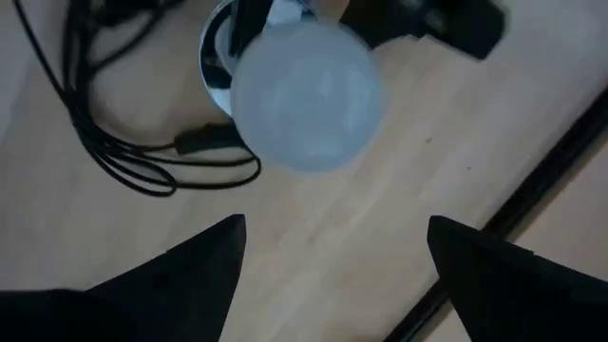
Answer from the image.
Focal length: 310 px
Query: To get the lightbulb straight ahead of the gripper, up or down in its camera view? Answer in a sentence.
Result: In the camera picture, the jaws need to travel toward the lightbulb by going up.
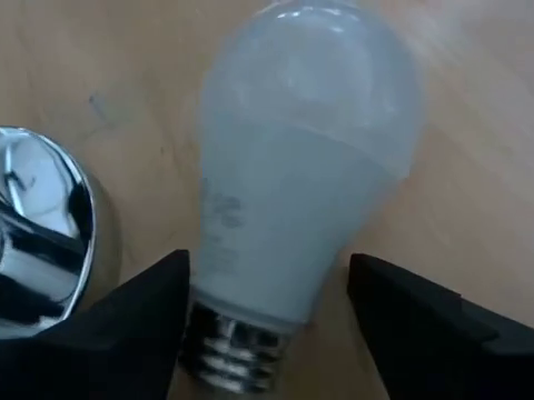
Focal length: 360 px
Query: To get the bulb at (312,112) straight ahead of the gripper, up or down in its camera view? Answer in a sentence.
Result: In the camera picture, the jaws need to travel toward the bulb by going up.
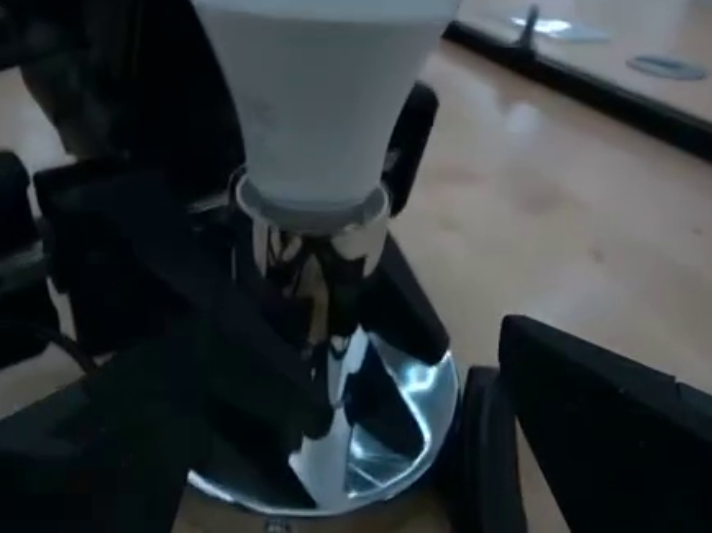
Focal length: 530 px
Query: To get the bulb straight ahead of the gripper, up or down in its camera view? Answer in a sentence.
Result: In the camera picture, the jaws need to travel toward the bulb by going up.
